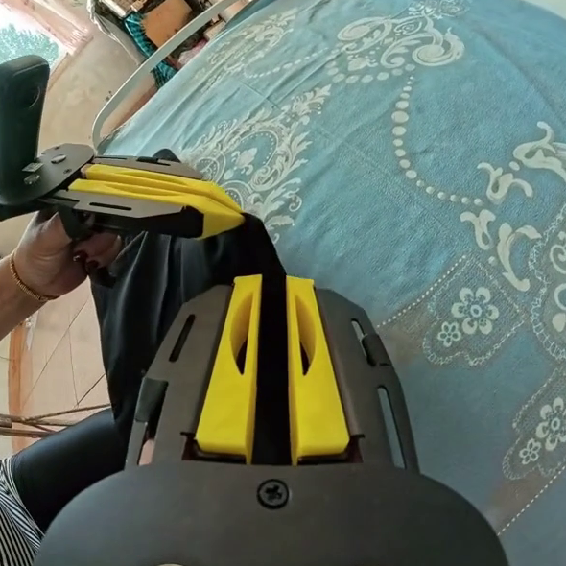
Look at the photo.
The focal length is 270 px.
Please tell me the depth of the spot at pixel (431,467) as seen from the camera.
Maybe 19.1 cm.
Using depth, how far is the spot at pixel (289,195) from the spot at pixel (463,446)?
Roughly 35.9 cm in a straight line.
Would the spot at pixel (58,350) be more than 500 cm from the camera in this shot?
no
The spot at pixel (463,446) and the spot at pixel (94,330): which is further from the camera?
The spot at pixel (94,330), it's more distant.
